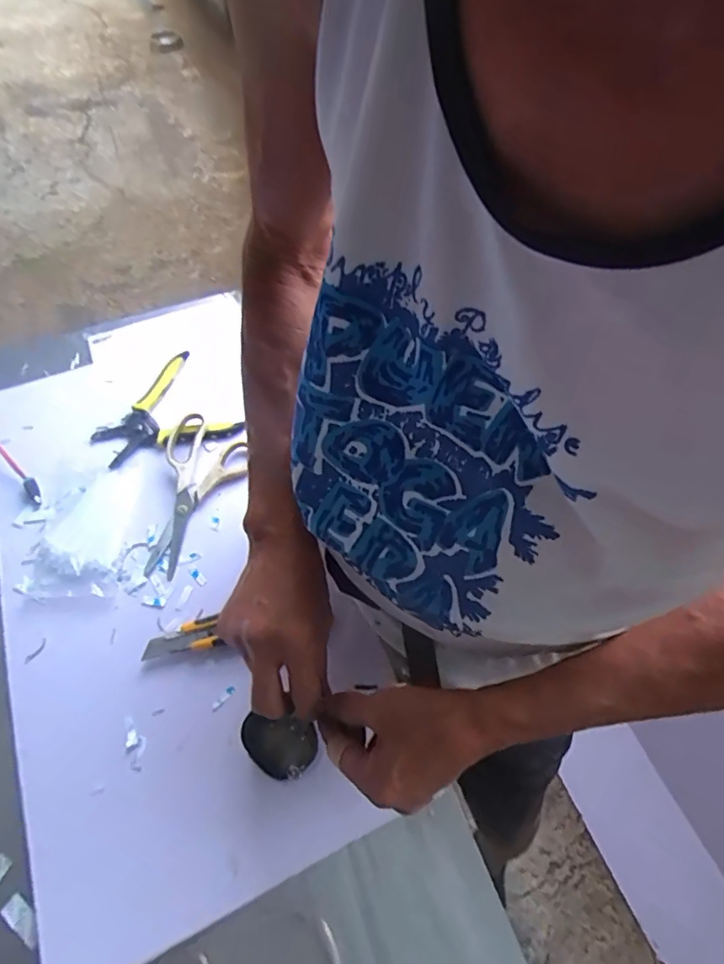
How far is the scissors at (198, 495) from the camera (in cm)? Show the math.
Edges: (190, 414), (171, 580)
Real size across the view ~ 18.3 cm
Apparent size = sqrt((190 - 171)**2 + (580 - 414)**2) = 167 px
Focal length ~ 530 px
Distance from the camera = focal length * real size / apparent size = 530 * 18.3 / 167 = 58.1 cm
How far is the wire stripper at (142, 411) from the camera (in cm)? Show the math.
Edges: (90, 438), (185, 364)
Real size across the view ~ 14.4 cm
Apparent size = sqrt((185 - 90)**2 + (438 - 364)**2) = 120 px
Distance from the camera = focal length * real size / apparent size = 530 * 14.4 / 120 = 63.6 cm
